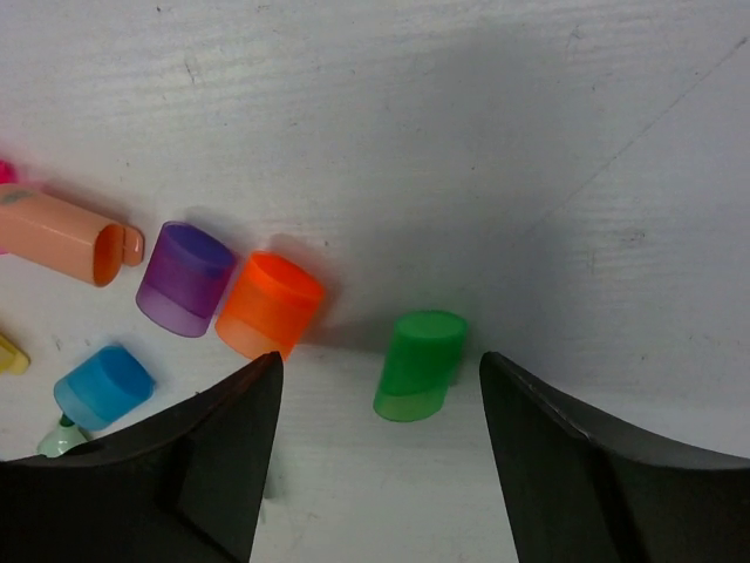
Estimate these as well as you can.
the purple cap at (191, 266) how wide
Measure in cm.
2.4 centimeters
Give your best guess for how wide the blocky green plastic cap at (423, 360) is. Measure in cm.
2.3 centimeters
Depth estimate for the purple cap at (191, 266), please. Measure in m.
0.141 meters
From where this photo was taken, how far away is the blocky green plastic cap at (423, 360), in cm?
14.5 centimeters
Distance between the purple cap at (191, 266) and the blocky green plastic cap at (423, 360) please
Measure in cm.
7.7 centimeters
